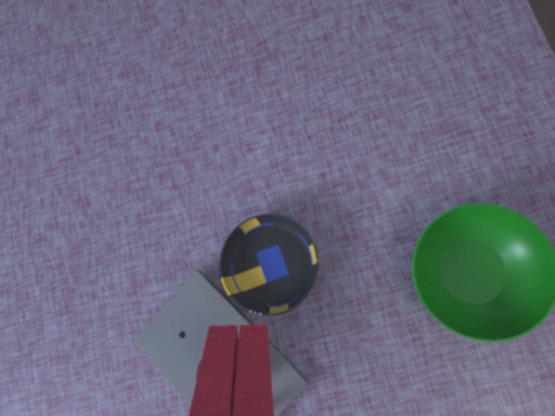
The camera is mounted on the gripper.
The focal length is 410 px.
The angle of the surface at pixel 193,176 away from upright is 90°.
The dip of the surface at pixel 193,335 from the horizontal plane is 0°.
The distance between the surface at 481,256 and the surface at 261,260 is 18 cm.
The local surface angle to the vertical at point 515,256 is 53°.
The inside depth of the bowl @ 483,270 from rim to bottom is 3 cm.
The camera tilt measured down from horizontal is 75°.
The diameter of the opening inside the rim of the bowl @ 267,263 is 8 cm.
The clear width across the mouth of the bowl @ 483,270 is 10 cm.
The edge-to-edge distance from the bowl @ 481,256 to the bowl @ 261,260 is 7 cm.
